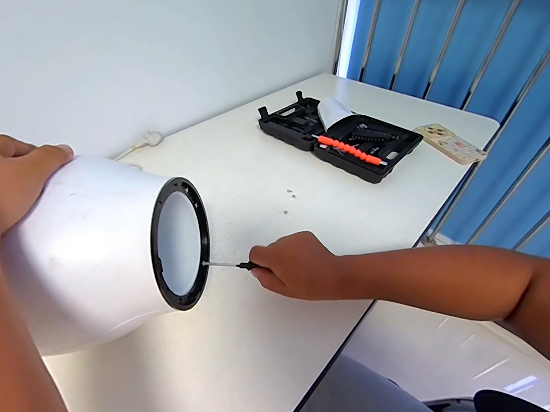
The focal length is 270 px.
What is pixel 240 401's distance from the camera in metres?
0.297

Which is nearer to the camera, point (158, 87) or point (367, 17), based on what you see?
point (367, 17)

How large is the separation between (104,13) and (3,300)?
1.138m

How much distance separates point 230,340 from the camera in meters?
0.338

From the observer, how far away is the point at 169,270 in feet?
1.041

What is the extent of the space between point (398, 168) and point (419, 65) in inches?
23.05

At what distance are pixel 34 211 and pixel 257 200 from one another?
34.3cm

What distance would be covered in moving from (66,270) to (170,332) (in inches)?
6.80

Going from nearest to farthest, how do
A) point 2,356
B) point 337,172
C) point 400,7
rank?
point 2,356
point 337,172
point 400,7

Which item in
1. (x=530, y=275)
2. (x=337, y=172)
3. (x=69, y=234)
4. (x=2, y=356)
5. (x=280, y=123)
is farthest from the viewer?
(x=280, y=123)

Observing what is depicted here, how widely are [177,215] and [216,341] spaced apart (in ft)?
0.537

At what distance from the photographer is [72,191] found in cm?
21.9

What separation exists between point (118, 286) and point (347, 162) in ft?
1.526

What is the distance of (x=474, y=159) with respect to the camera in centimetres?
60.0

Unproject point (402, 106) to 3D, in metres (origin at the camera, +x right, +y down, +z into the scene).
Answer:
(0.449, -0.351, 0.950)

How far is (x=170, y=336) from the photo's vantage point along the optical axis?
0.330m

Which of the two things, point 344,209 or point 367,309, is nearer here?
point 367,309

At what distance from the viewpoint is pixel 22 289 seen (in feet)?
0.635

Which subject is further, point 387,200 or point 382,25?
point 382,25

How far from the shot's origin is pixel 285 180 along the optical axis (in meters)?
0.561

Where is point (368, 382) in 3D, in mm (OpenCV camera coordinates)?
(164, 309, 473)

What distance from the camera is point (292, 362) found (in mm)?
324

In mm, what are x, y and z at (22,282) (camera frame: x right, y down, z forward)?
(-181, 55, 193)
